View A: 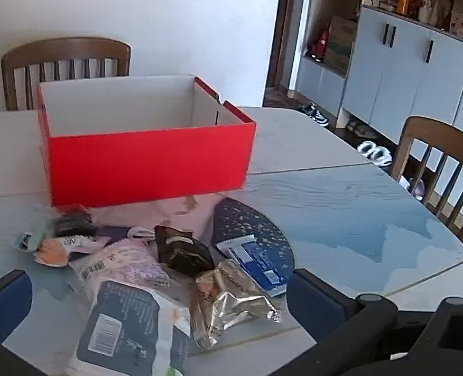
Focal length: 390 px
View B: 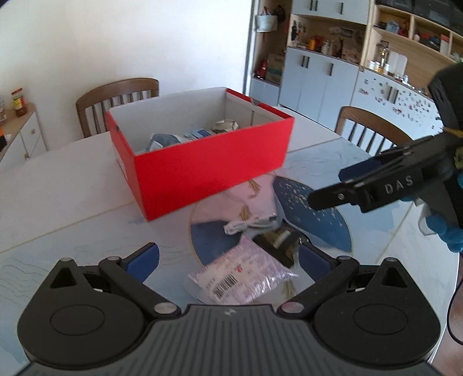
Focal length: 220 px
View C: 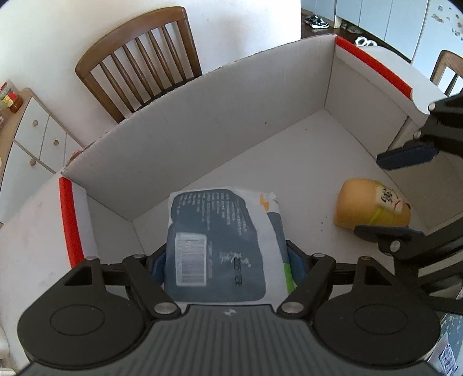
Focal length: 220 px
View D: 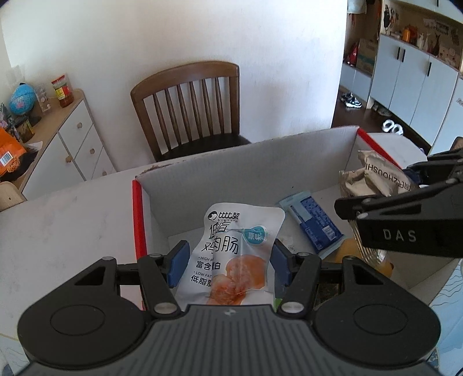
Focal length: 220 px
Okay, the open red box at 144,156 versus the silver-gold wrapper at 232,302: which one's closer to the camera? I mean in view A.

The silver-gold wrapper, by the look of it.

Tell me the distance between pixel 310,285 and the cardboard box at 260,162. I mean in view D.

Just about 176 mm.

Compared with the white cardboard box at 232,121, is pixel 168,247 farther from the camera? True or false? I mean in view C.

False.

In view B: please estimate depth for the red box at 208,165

Its depth is about 295 mm.

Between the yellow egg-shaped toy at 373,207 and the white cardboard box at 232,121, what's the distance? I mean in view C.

About 142 mm.

